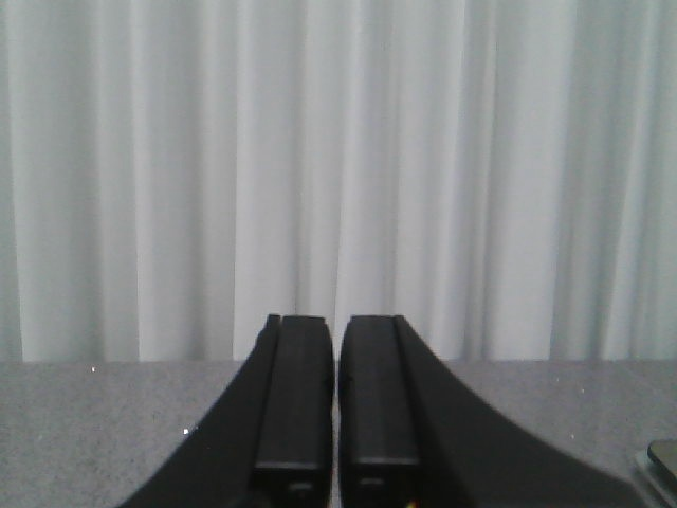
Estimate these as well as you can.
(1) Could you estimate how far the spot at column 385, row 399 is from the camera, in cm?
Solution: 8.8 cm
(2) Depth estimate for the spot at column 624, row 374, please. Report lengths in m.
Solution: 0.728 m
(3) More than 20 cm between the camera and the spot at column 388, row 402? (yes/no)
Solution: No
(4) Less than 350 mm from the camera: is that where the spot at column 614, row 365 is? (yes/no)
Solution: No
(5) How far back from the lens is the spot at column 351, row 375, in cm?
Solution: 9.4 cm
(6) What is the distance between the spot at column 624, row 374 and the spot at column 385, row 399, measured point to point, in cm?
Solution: 76.9 cm
